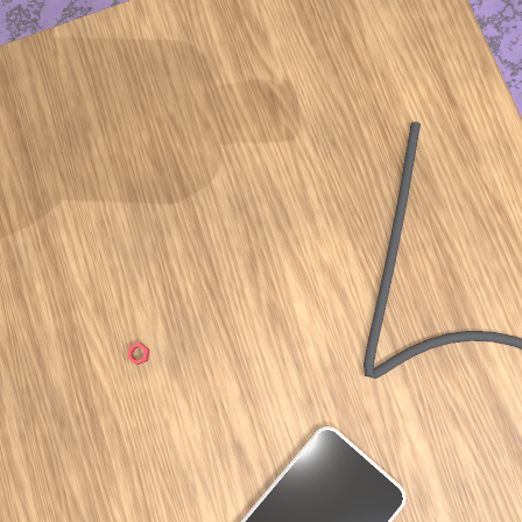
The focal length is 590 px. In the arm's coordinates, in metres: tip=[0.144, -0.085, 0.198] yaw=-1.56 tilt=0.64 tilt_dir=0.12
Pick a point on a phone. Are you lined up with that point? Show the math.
Phone: pixel (318, 506)
Where the gripper would land if it went straight down: (292, 383)
Gap right in the picture ≈ 0.017 m
Gap up in the picture ≈ -0.074 m
Picture right, in the arm's axes = (cos(yaw), sin(yaw)) = (cos(-1.56), sin(-1.56)) = (0.011, -1.000)
Picture up, in the arm's axes = (-sin(yaw), cos(yaw)) = (1.000, 0.011)
Move = gap right × picture right + gap up × picture up = 0.017 × (0.011, -1.000) + (-0.074) × (1.000, 0.011) = (-0.074, -0.018) m
New position = tip + move = (0.144, -0.085) + (-0.074, -0.018) = (0.070, -0.103) m
Length of the move = √((-0.074)² + (-0.018)²) = 0.076 m
Lined up (within 0.02 m)? 0.076 ≥ 0.02, so no
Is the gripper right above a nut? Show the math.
Nut: pixel (132, 353)
Where the gripper would land if it went straight down: (292, 383)
Gap right in the picture ≈ -0.107 m
Gap up in the picture ≈ 0.017 m
Picture right, in the arm's axes = (cos(yaw), sin(yaw)) = (cos(-1.56), sin(-1.56)) = (0.011, -1.000)
Picture up, in the arm's axes = (-sin(yaw), cos(yaw)) = (1.000, 0.011)
Move = gap right × picture right + gap up × picture up = -0.107 × (0.011, -1.000) + 0.017 × (1.000, 0.011) = (0.016, 0.107) m
New position = tip + move = (0.144, -0.085) + (0.016, 0.107) = (0.160, 0.022) m
Length of the move = √(0.016² + 0.107²) = 0.108 m
Lined up (within 0.02 m)? 0.108 ≥ 0.02, so no
